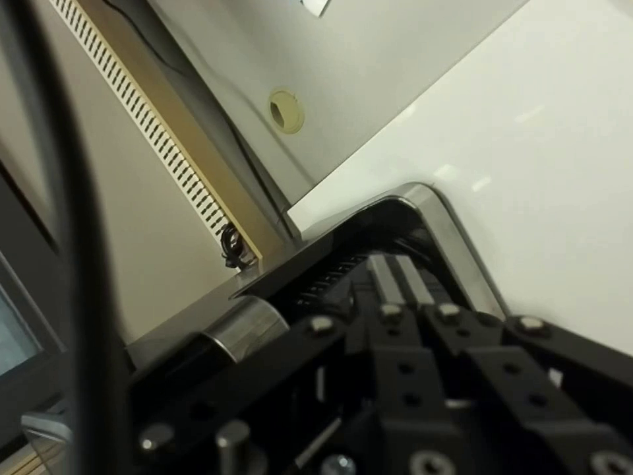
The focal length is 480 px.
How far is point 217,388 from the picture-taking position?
0.319ft

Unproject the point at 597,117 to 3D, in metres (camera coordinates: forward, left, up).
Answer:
(0.371, -0.211, 0.090)

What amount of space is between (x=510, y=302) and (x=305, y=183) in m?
0.391

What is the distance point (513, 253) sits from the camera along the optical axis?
44.5 cm

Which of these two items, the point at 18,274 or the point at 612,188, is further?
the point at 18,274

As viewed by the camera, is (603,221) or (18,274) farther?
(18,274)

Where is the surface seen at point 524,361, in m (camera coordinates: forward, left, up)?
(0.102, -0.044, -0.026)

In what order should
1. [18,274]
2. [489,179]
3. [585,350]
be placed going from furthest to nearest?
[18,274] → [489,179] → [585,350]

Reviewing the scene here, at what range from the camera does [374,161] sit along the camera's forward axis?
0.509m

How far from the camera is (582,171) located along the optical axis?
0.390 meters

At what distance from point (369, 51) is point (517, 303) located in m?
0.351

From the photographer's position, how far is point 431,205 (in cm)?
44.4

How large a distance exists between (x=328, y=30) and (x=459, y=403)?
24.13 inches

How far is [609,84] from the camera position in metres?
0.356

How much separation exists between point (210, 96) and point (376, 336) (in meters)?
0.746

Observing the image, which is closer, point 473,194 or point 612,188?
point 612,188

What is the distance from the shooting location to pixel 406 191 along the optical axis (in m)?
0.451

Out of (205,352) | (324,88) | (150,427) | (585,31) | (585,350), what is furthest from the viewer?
(324,88)

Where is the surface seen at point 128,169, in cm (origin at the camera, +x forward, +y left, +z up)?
(72.0, 28.3, 10.1)

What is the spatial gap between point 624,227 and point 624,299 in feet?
0.204

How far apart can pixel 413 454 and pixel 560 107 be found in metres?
0.380

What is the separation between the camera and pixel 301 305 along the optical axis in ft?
1.307

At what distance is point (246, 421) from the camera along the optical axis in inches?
3.59
